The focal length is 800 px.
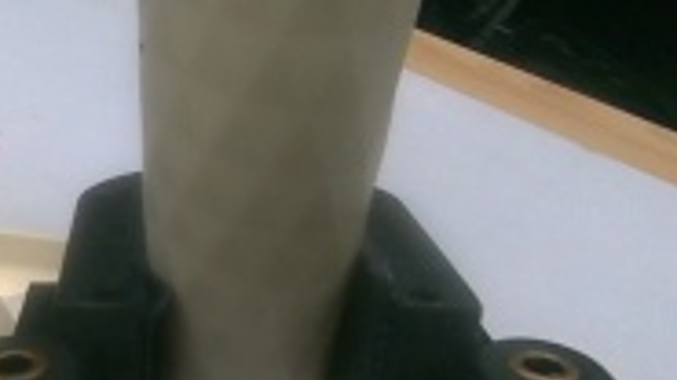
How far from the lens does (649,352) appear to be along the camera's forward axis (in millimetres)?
328

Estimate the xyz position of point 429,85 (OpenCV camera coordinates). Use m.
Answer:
(0.050, -0.060, 0.484)

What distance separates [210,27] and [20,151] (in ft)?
1.078

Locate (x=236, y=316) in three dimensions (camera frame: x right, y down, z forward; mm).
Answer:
(-11, 13, 82)

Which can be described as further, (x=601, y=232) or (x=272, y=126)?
(x=601, y=232)

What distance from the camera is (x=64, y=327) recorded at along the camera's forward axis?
2.84 inches

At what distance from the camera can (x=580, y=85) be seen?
2027 mm

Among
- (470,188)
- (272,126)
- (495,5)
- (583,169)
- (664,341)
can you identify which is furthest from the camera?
(495,5)

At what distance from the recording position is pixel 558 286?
1.153 ft

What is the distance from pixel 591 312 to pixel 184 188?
0.963 feet

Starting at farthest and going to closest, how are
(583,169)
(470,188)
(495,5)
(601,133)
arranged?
1. (495,5)
2. (601,133)
3. (583,169)
4. (470,188)

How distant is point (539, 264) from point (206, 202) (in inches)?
11.96

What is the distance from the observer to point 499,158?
16.88 inches

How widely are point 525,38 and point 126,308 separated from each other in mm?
2078

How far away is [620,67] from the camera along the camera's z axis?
193.1 centimetres

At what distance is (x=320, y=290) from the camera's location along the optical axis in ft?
0.276

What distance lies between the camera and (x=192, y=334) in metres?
0.085

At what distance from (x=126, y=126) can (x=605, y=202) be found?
23.4 cm

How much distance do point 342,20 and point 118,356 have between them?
3.7cm

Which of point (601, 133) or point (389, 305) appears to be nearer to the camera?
point (389, 305)

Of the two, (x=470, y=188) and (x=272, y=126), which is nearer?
(x=272, y=126)

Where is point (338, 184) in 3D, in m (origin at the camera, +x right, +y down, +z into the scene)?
(0.000, 0.000, 0.077)

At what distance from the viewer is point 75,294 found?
0.074 metres
